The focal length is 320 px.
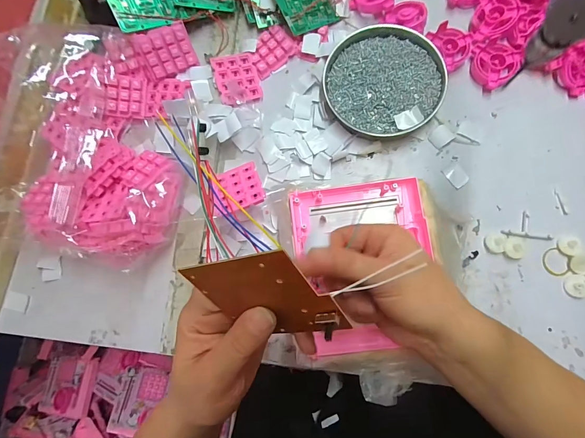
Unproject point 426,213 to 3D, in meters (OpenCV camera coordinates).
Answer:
(0.135, -0.005, 0.321)

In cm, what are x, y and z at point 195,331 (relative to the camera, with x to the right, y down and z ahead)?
(-6.0, 7.0, 20.2)

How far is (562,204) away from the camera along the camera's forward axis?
13.60 inches

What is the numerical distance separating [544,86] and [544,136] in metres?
0.06

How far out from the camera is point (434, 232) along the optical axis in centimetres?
31.8

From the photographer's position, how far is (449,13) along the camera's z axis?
400 millimetres

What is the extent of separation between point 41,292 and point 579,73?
664 millimetres

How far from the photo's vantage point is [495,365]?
0.21m

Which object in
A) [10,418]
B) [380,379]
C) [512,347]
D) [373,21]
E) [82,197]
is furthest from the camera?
[10,418]

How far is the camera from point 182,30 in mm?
383

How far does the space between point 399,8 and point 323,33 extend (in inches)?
3.78

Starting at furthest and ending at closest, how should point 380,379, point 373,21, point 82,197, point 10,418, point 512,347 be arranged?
point 10,418 > point 373,21 > point 82,197 > point 380,379 > point 512,347

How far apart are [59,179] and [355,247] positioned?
356 millimetres

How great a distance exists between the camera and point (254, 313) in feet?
0.61

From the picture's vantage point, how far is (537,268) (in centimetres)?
33.6

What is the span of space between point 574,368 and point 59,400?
96.9 centimetres

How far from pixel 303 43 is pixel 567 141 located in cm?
32.7

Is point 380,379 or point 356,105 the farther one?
point 356,105

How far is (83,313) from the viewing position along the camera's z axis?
0.38 meters

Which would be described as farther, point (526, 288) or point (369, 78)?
point (369, 78)

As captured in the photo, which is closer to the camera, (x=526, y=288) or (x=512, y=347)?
(x=512, y=347)

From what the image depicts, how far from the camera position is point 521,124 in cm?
36.5

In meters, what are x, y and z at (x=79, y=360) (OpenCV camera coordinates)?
(-0.500, 0.334, 0.778)
